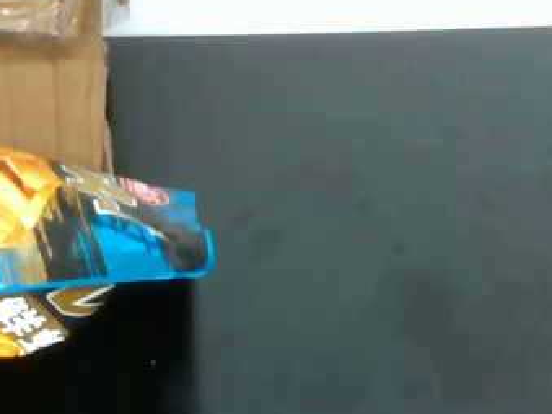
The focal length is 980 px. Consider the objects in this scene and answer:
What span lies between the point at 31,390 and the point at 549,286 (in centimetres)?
23.6

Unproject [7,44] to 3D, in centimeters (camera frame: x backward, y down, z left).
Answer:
(-38.8, -6.3, 10.5)

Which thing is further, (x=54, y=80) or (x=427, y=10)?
(x=427, y=10)

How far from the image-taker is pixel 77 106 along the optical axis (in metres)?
0.414

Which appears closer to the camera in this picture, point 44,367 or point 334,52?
point 44,367

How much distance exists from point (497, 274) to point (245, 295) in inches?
4.72

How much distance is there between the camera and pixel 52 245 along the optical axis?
34.7 centimetres

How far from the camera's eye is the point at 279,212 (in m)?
0.471

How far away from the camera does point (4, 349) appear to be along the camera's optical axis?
0.347 meters

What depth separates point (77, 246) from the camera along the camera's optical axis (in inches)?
13.79

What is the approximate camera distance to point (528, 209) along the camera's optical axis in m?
0.498

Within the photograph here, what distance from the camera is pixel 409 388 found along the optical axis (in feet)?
1.278

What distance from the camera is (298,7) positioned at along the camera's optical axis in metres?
0.635

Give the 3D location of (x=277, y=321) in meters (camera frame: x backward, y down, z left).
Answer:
(-0.411, 0.049, -0.001)

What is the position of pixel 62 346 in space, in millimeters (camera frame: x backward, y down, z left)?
(-385, 55, 85)

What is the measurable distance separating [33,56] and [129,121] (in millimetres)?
127

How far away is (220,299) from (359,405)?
7.8 centimetres

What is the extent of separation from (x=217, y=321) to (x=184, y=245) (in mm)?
44

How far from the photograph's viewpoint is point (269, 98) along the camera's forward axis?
1.812 ft

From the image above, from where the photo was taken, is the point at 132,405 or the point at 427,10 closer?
the point at 132,405

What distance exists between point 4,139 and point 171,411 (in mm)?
139
